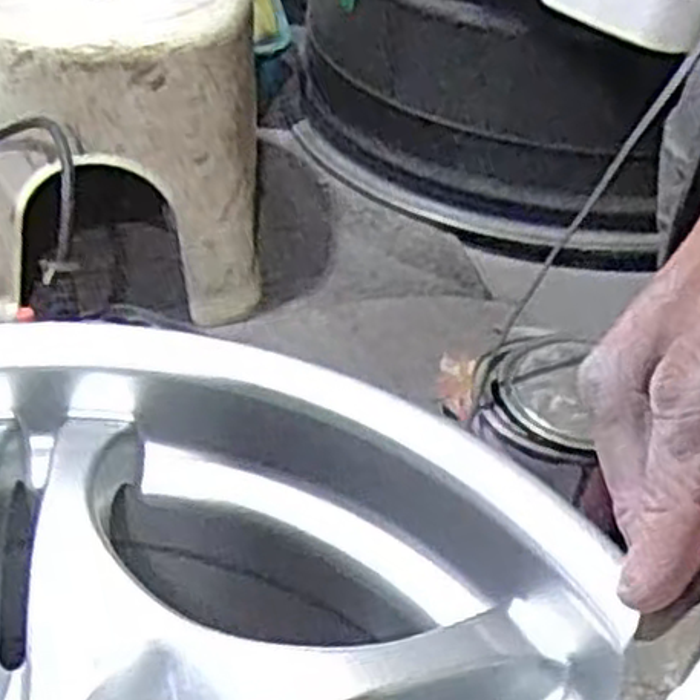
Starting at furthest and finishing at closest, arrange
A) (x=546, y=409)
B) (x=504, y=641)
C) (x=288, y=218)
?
(x=288, y=218) > (x=546, y=409) > (x=504, y=641)

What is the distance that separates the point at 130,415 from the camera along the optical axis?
0.45 meters

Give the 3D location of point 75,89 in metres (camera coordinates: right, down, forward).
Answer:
(-0.181, -0.172, 0.700)

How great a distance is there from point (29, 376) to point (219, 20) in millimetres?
382

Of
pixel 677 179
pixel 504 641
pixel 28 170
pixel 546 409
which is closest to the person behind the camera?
pixel 504 641

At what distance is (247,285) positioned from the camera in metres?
0.83

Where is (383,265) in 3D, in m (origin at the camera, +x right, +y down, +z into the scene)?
(0.028, -0.071, 0.904)

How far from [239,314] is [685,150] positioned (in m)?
0.36

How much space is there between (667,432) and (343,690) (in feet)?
0.51

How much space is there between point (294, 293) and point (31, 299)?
0.21 meters

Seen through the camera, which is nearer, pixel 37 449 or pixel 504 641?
pixel 504 641

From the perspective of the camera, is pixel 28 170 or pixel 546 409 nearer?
pixel 546 409

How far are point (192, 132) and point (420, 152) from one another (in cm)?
27.5

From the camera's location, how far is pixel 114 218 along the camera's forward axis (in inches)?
34.71

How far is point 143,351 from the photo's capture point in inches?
17.46

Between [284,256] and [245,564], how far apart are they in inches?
19.72

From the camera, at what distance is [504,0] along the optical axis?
0.85 meters

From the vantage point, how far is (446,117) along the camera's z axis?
926 millimetres

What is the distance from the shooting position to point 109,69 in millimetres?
695

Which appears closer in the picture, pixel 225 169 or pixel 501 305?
pixel 225 169

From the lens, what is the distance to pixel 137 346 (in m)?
0.44

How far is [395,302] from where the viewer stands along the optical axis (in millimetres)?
874

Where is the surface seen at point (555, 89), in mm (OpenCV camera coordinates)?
(168, -213, 887)
